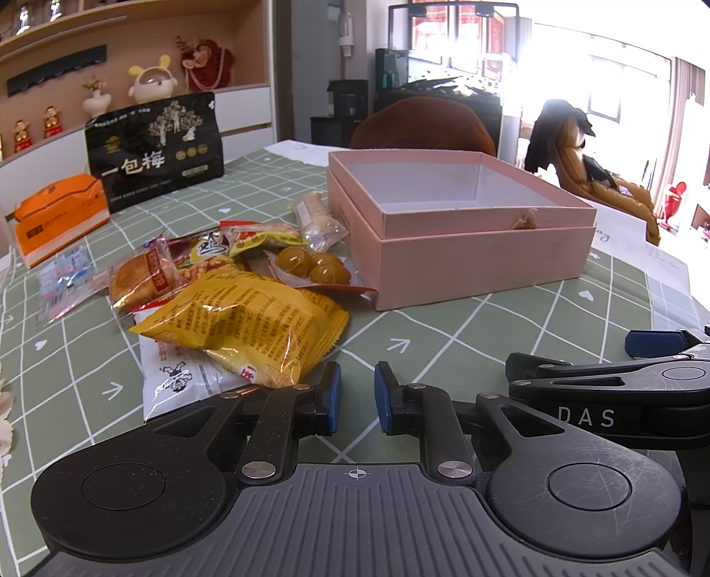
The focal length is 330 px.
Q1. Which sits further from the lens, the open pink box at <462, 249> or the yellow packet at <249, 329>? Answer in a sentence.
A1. The open pink box sits farther back.

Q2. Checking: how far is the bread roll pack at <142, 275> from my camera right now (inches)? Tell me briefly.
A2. Close to 8 inches.

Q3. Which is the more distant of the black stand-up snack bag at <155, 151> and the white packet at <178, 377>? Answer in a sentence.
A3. I think the black stand-up snack bag.

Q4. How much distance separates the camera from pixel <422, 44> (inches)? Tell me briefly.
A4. 91 inches from the camera.

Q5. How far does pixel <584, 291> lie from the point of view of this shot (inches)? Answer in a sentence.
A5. It's 9 inches away.

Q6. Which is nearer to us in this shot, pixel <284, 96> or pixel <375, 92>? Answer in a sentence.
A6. Pixel <375, 92> is nearer the lens.

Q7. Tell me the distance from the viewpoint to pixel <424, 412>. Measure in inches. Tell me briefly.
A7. Depth: 3 inches.

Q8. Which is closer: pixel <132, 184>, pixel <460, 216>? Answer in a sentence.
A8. Pixel <460, 216> is closer to the camera.

